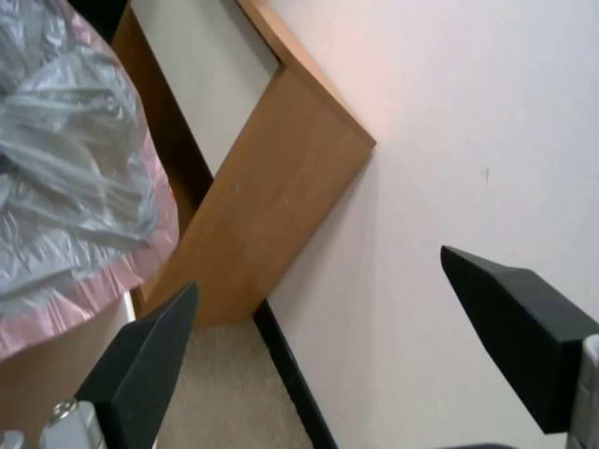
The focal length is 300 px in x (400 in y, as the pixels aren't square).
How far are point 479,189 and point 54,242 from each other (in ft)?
1.896

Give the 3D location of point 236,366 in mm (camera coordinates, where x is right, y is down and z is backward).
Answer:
(-133, 224, -637)

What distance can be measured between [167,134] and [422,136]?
614 mm

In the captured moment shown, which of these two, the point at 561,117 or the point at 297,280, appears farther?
the point at 297,280

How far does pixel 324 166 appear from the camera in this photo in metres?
0.542

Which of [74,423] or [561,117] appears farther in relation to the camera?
[561,117]

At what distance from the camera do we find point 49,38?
0.760 feet

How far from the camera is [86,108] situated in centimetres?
22.8

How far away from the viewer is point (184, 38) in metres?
0.452

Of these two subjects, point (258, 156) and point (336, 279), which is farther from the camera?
point (336, 279)

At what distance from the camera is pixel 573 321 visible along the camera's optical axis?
7.4cm

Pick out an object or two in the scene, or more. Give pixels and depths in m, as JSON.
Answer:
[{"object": "table", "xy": [274, 188], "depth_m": 0.489}, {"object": "bag", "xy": [68, 188], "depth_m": 0.218}]

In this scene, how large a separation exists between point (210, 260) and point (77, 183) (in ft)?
0.953

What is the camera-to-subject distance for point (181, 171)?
765mm

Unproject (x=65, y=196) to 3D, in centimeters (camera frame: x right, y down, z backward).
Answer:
(-17.0, -1.6, -21.6)

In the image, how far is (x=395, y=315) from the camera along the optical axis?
1.904 ft

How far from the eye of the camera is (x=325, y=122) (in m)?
0.465

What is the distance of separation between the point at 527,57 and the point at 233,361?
68.8 centimetres
